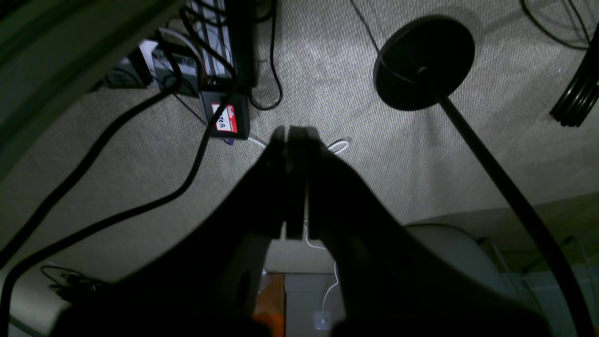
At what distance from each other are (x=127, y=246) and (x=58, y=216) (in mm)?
284

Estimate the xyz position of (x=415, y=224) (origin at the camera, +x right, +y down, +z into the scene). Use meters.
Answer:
(0.474, 0.230, 1.053)

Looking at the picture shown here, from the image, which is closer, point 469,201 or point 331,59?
point 331,59

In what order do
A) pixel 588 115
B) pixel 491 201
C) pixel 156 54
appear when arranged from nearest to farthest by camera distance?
pixel 156 54
pixel 588 115
pixel 491 201

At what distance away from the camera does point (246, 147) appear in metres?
0.736

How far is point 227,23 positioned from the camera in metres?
0.442

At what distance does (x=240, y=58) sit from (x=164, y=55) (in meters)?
0.145

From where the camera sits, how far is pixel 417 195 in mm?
913

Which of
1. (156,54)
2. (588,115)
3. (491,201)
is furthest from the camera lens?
(491,201)

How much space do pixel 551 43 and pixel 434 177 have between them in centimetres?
43.6

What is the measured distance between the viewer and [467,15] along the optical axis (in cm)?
49.4

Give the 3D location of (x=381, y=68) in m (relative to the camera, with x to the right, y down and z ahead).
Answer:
(0.178, -0.218, 0.558)

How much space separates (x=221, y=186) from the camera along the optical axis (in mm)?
856

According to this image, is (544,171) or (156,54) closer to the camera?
(156,54)

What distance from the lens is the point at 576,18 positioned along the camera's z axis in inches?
19.82

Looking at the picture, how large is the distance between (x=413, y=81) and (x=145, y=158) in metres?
0.749

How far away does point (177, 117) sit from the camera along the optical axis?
0.653m

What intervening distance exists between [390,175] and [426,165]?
0.112m

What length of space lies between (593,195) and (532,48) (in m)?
0.792

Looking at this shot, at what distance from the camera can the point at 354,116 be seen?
665 mm

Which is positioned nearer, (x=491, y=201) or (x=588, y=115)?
(x=588, y=115)

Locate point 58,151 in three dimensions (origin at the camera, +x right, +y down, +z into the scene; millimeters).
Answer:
(-688, -50, 723)

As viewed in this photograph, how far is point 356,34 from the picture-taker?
0.520 m
